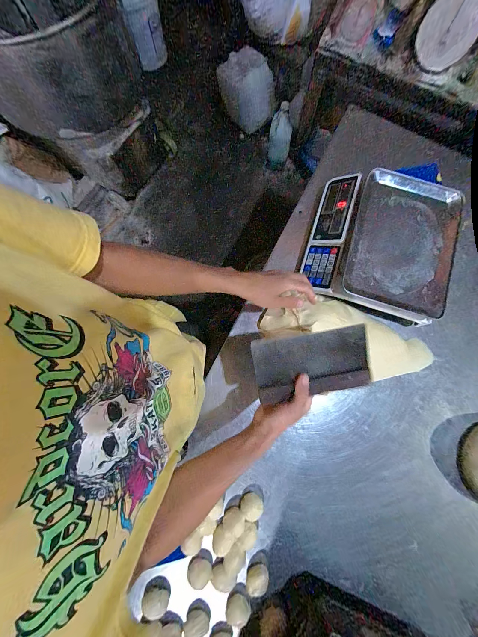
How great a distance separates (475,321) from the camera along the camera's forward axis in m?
0.614

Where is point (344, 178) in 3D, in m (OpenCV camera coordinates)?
(0.274, -0.363, 0.600)

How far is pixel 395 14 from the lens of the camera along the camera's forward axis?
721 millimetres

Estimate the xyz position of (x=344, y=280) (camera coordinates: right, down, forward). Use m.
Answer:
(0.240, -0.088, 0.534)

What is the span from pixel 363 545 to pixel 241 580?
280 mm

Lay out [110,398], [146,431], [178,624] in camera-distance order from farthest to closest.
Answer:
[178,624] > [146,431] > [110,398]

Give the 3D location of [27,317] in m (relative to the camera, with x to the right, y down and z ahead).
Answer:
(-0.143, -0.002, 0.172)

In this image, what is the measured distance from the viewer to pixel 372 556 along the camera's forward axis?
1.803 ft

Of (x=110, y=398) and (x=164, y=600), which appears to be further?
(x=164, y=600)

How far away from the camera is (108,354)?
0.227 metres

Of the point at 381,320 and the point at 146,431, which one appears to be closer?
the point at 146,431

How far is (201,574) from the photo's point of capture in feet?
1.786

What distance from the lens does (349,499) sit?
0.567m

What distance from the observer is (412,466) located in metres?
0.577

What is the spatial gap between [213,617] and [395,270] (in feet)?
2.738

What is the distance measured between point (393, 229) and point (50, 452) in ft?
2.211

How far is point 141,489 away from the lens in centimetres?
24.5

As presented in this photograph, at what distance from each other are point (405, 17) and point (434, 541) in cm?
147.0

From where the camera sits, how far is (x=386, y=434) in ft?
1.927

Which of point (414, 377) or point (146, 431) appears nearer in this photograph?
point (146, 431)

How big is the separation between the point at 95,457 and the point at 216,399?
1.344 ft

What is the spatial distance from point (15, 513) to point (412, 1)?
4.581 feet

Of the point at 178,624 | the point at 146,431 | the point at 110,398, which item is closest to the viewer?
the point at 110,398
